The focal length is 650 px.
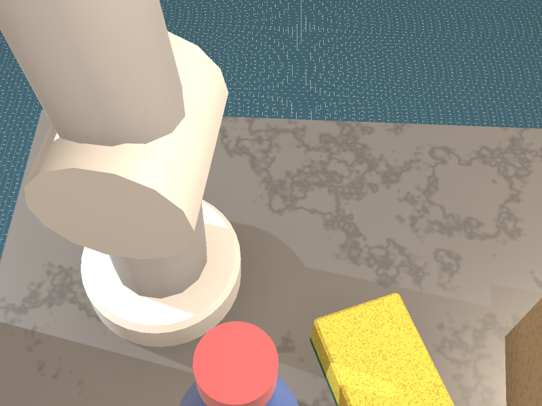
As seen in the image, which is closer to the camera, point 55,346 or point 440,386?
point 440,386

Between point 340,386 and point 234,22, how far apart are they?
1557 mm

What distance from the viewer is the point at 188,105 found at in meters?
0.334

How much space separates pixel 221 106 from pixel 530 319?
0.250 m

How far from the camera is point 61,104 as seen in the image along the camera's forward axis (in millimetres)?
281

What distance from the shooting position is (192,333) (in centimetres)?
45.6

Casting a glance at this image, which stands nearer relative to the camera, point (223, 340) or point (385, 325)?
point (223, 340)

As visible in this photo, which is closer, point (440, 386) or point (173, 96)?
point (173, 96)

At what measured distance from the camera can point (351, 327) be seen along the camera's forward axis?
17.39 inches

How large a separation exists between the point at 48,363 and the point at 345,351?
20.9 centimetres

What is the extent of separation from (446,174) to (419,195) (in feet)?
0.108

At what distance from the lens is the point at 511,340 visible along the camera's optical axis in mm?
465

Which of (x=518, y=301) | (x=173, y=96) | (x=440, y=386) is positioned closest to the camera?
(x=173, y=96)

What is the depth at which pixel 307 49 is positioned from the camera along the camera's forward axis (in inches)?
70.56

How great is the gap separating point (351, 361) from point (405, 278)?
101 millimetres

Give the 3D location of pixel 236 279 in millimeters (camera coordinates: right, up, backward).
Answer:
(-25, -55, -464)

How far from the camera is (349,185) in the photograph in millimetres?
547

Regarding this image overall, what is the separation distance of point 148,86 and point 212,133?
0.233 ft

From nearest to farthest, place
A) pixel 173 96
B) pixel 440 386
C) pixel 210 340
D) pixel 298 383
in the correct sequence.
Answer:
pixel 210 340 < pixel 173 96 < pixel 440 386 < pixel 298 383

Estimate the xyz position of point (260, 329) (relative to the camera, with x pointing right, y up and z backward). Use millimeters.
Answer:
(-4, -46, -234)

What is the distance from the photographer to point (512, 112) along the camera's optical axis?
1693 millimetres

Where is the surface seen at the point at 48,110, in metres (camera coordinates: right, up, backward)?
(-0.101, 0.042, -0.294)

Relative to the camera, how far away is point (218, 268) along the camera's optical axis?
464 millimetres
